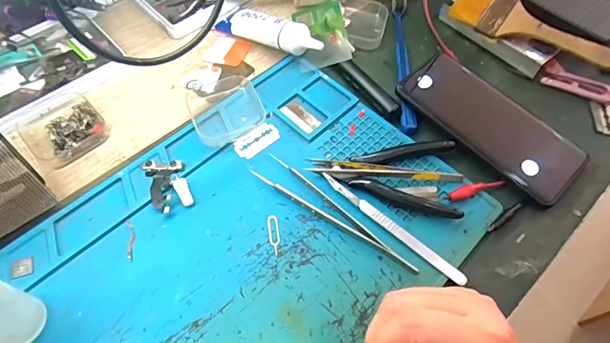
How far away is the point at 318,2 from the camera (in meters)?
0.448

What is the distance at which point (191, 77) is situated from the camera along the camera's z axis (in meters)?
0.408

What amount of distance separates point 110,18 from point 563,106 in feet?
1.565

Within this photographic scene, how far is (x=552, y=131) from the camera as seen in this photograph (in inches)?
14.34

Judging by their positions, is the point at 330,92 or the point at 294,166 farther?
the point at 330,92

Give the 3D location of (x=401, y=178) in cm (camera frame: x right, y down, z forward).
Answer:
(8.2, 0.6, 34.7)

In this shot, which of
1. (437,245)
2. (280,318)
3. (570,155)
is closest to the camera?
(280,318)

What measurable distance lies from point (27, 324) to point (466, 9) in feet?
1.529

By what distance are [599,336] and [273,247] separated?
108.4 centimetres

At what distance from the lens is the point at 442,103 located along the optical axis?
14.44 inches

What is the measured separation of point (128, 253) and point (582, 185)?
37.4cm

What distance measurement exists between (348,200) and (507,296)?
0.137m

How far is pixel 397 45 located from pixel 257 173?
213mm

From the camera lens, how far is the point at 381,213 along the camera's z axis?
1.072 feet

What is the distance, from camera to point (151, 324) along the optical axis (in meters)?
0.283

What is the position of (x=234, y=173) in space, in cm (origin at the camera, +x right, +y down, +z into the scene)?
(-6.0, 0.2, 34.8)

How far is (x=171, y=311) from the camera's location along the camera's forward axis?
0.944 ft

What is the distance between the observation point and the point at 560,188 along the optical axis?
338 millimetres

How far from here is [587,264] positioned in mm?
1049

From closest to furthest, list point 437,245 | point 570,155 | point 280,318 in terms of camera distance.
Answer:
point 280,318 < point 437,245 < point 570,155

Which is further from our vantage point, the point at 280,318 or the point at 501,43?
the point at 501,43

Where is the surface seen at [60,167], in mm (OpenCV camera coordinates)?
(-212, -3, 352)
